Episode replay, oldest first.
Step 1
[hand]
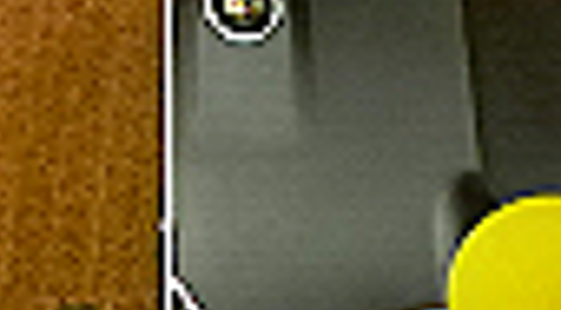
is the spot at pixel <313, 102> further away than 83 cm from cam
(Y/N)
N
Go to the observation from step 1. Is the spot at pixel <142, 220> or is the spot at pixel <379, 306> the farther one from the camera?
the spot at pixel <142, 220>
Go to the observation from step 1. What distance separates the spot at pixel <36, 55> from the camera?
about 71.7 cm
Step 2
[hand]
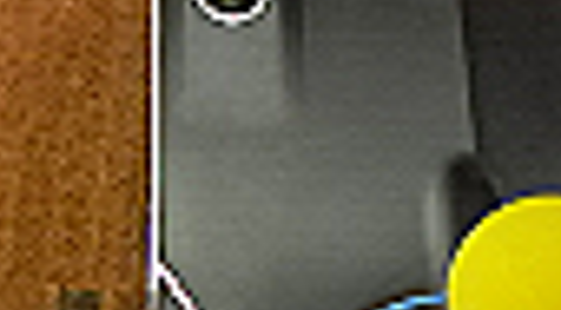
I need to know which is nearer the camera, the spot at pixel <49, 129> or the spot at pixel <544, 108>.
the spot at pixel <544, 108>
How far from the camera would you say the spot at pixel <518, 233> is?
about 15.8 cm
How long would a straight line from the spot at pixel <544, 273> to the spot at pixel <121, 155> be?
about 62.3 cm
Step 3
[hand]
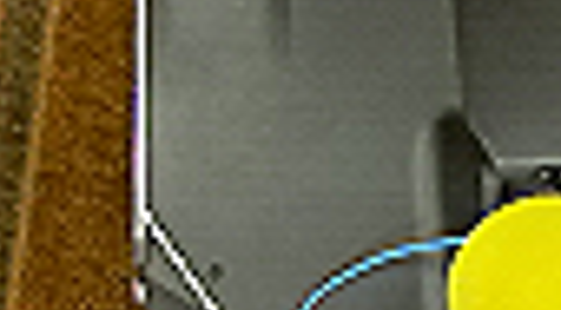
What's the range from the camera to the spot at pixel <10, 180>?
about 70.1 cm
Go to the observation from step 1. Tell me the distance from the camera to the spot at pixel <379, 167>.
about 43.9 cm
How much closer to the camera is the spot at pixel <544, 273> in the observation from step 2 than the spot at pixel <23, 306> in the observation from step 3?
56.3 cm
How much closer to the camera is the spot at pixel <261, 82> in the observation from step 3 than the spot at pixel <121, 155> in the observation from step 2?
29.8 cm
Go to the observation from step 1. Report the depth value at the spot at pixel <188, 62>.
about 44.4 cm
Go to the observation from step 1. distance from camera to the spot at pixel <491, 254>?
about 17.8 cm
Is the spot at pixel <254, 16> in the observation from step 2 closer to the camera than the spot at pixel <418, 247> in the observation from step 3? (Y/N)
N
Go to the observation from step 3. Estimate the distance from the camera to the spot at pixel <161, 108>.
about 40.2 cm
